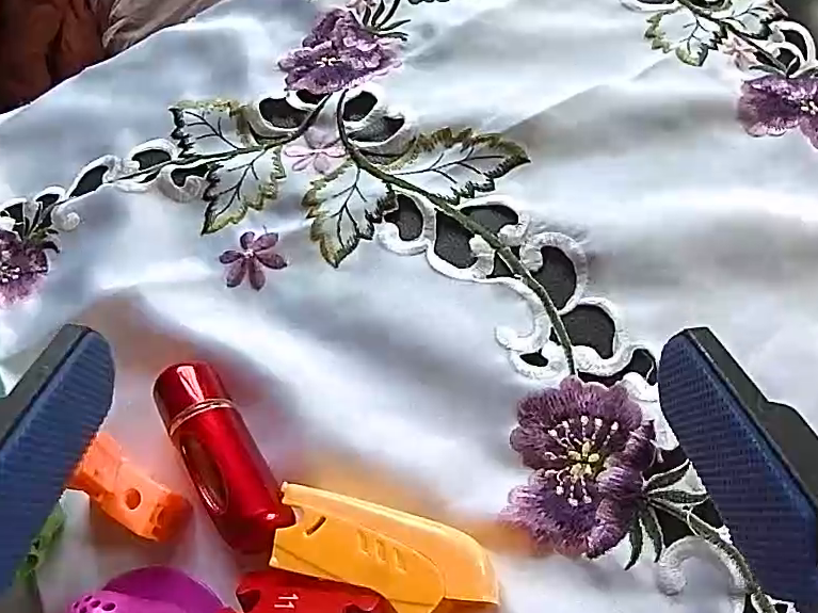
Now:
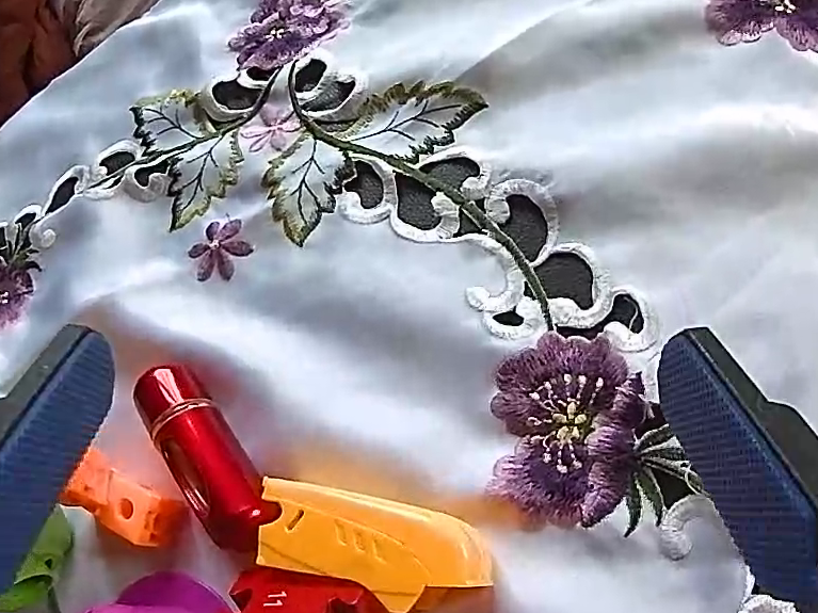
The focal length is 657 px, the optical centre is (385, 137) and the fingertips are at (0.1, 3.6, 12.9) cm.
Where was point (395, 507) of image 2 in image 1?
[416, 521]
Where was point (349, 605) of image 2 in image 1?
[365, 611]
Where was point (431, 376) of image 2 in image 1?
[455, 404]
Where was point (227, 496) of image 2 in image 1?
[245, 497]
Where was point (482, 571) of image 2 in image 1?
[494, 589]
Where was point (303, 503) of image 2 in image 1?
[325, 510]
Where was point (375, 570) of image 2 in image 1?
[394, 580]
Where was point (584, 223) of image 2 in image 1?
[612, 280]
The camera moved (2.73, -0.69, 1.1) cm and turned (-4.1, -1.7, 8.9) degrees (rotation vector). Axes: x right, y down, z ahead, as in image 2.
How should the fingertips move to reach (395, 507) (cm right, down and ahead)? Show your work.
In image 1: (416, 521)
Lens distortion: too large to triangulate
Depth by eye ~ 15.6 cm
Right of the camera ~ 0.3 cm
Down from the camera ~ 9.9 cm
From the fingertips = (right, down, depth) - fingertips = (0.3, 9.9, 15.6) - (0.1, 3.6, 12.9) = (0.2, 6.3, 2.7) cm
Is that point where the fingertips would close? no
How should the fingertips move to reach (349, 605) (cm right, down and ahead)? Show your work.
In image 1: (365, 611)
Lens distortion: too large to triangulate
Depth by eye ~ 13.9 cm
Right of the camera ~ -1.0 cm
Down from the camera ~ 12.2 cm
From the fingertips = (right, down, depth) - fingertips = (-1.0, 12.2, 13.9) - (0.1, 3.6, 12.9) = (-1.1, 8.6, 1.0) cm
Is that point where the fingertips would close? no
